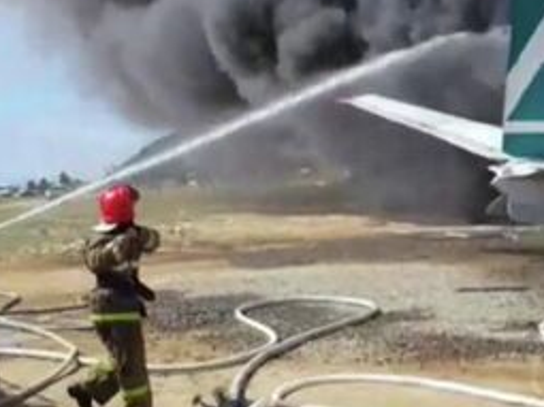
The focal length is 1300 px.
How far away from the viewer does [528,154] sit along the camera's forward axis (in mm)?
16760

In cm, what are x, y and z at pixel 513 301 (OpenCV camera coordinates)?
(225, 92, 1222)

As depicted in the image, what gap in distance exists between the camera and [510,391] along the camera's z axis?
8029 mm

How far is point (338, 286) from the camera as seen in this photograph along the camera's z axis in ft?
44.4

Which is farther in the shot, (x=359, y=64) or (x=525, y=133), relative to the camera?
(x=359, y=64)

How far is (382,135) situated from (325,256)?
379 inches

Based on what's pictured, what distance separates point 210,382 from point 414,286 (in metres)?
5.60

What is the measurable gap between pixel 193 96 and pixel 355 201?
17.3ft

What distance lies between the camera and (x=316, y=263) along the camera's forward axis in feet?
53.7

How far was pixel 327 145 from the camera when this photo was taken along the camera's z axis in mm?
27496

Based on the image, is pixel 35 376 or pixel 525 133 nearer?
pixel 35 376

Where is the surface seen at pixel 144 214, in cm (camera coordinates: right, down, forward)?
(-280, 23, 2826)

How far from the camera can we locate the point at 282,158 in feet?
99.5

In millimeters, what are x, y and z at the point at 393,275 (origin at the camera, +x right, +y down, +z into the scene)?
(1362, 814, 14604)

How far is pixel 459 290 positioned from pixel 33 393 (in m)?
6.68

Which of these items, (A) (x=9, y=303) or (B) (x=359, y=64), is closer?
(A) (x=9, y=303)

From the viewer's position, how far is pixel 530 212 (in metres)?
17.1

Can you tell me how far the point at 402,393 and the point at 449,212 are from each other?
1773 cm

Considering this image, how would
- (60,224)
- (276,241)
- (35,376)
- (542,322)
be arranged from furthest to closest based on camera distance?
1. (60,224)
2. (276,241)
3. (542,322)
4. (35,376)

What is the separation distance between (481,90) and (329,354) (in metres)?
16.7

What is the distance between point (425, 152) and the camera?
2590cm

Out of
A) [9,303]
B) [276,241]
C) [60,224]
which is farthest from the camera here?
[60,224]

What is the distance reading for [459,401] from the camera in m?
7.57
